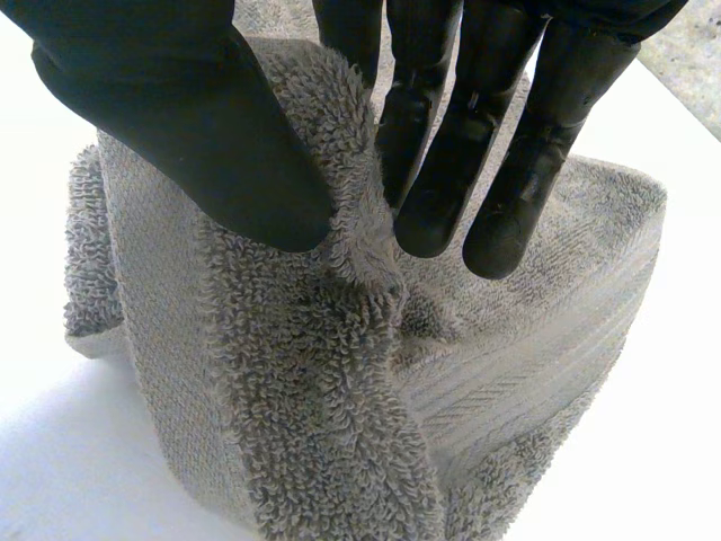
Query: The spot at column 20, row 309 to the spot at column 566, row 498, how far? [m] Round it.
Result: 0.35
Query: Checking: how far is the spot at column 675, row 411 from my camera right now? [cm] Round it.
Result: 35
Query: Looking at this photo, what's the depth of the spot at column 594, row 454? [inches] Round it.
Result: 12
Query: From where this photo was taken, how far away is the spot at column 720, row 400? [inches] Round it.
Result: 15
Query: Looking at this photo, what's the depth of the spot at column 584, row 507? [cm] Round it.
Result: 30
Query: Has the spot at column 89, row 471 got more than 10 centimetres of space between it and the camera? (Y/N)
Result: Y
